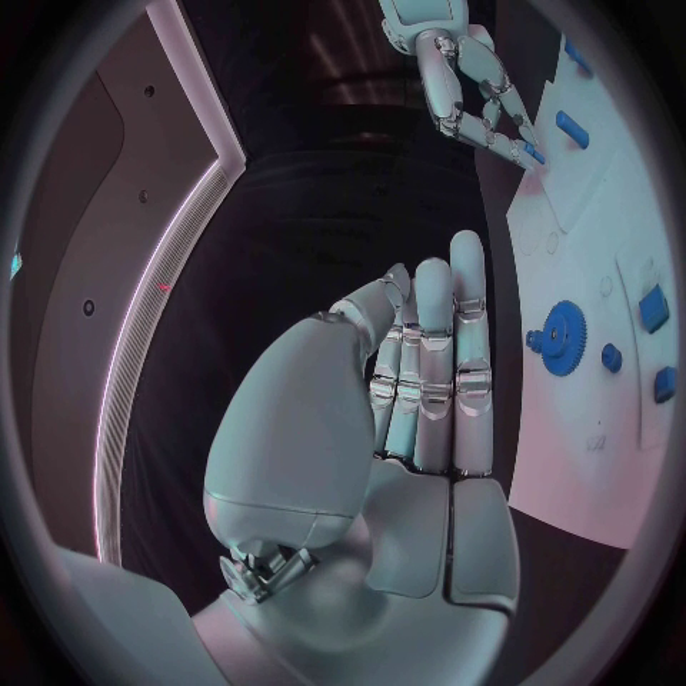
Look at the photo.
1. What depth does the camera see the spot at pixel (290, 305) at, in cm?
75.7 centimeters
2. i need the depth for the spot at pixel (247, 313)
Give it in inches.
31.2 inches
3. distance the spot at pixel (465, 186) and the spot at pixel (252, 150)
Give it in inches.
65.5 inches
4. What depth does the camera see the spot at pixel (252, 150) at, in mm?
1263 millimeters
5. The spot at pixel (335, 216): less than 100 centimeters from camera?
yes
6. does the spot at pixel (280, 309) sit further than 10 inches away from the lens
yes
